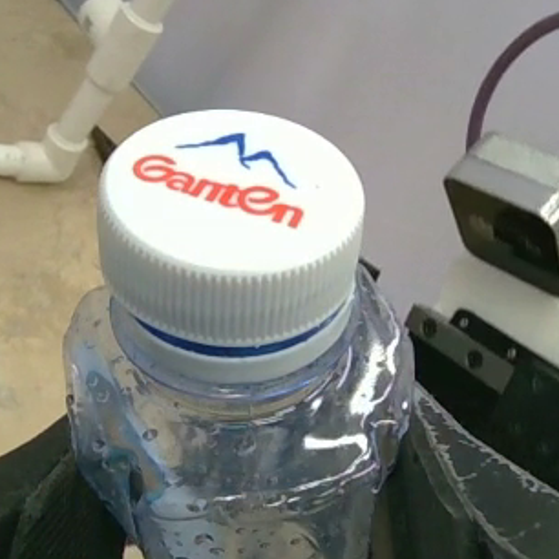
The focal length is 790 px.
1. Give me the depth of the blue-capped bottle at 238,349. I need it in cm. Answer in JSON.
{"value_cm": 8.9}
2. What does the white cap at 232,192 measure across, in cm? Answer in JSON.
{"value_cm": 2.9}
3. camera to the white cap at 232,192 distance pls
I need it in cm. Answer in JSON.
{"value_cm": 9.0}
